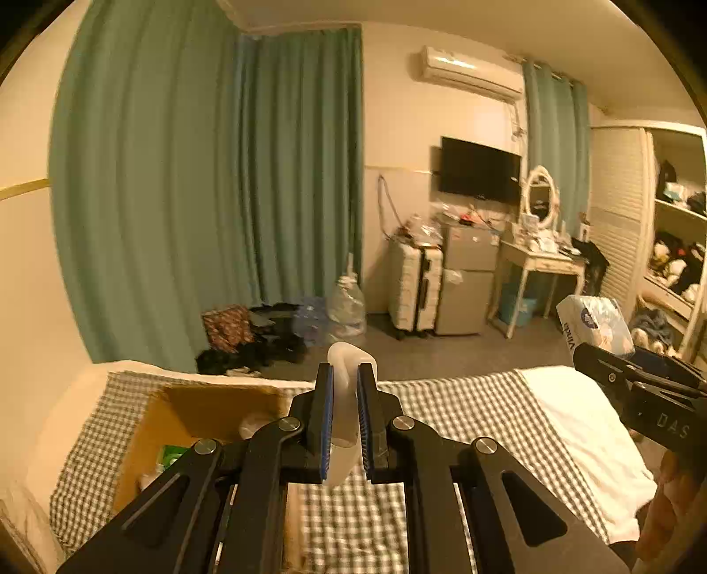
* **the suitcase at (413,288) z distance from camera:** 165 cm
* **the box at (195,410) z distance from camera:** 37 cm
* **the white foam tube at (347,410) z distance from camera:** 11 cm
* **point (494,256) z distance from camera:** 158 cm
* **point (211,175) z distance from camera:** 135 cm
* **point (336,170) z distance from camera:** 178 cm
